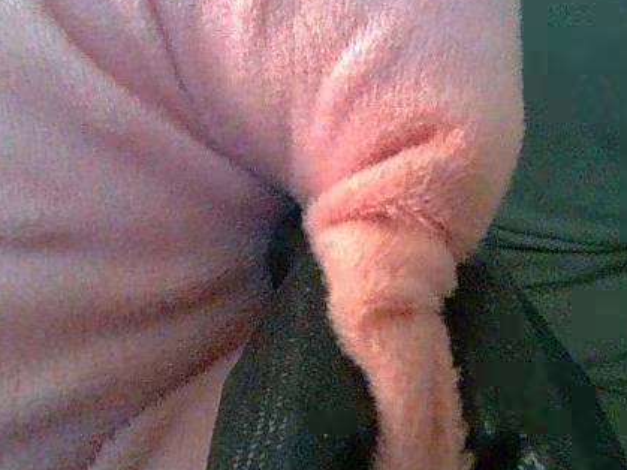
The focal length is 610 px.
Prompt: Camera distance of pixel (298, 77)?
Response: 78 mm

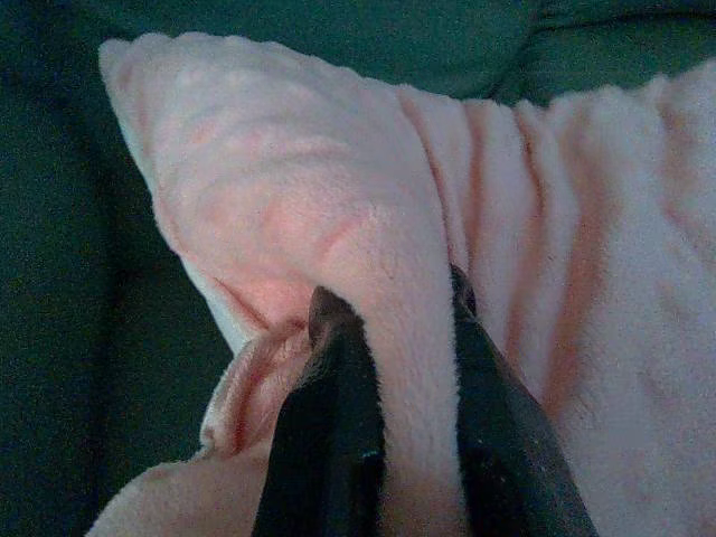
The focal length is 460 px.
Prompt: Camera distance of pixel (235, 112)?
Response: 118 mm

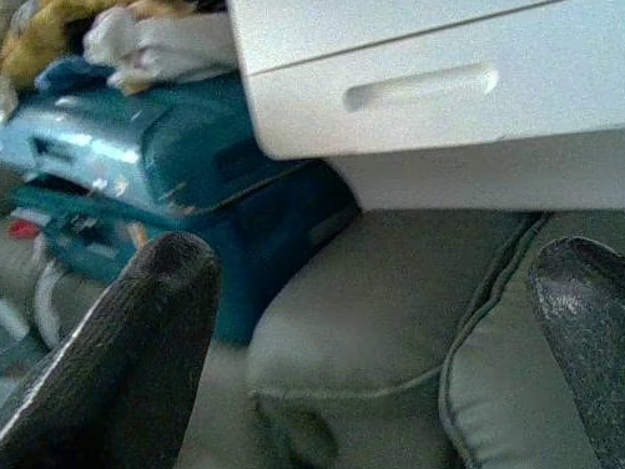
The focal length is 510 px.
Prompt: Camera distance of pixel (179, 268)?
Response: 81 mm

